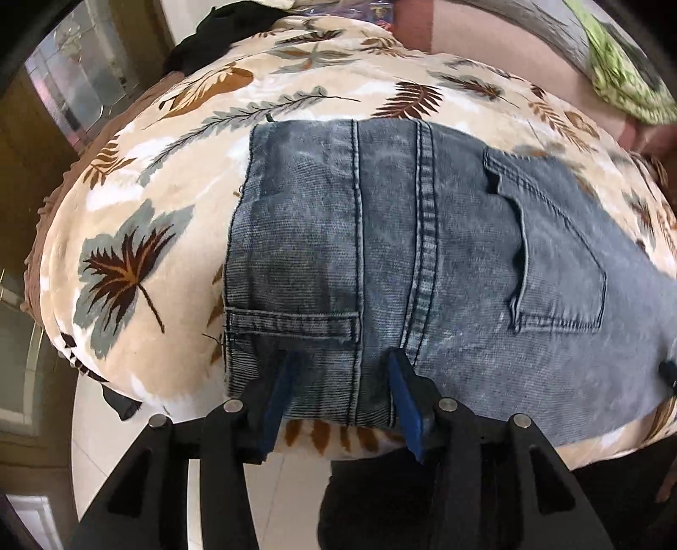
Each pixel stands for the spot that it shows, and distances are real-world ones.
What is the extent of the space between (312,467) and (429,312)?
51.8 centimetres

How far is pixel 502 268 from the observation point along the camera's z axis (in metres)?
0.106

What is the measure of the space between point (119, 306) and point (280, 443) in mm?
153

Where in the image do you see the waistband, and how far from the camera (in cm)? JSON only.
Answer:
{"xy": [296, 326], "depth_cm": 10.8}

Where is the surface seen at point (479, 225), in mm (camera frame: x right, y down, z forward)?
(71, -33, 112)

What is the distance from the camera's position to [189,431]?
0.063 meters

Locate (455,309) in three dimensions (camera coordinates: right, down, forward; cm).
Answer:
(5.2, 0.8, 10.6)

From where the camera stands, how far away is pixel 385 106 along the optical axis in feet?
0.739

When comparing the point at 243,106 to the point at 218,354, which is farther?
the point at 243,106

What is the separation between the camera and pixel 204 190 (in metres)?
0.175

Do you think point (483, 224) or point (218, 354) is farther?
point (218, 354)

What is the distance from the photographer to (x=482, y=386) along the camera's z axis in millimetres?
96

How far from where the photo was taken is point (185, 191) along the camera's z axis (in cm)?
17.7

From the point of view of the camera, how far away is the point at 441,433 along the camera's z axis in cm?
6.5

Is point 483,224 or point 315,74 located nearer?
point 483,224

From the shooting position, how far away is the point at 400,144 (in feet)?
0.422

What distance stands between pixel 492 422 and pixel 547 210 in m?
0.170

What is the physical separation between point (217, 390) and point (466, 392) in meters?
0.134
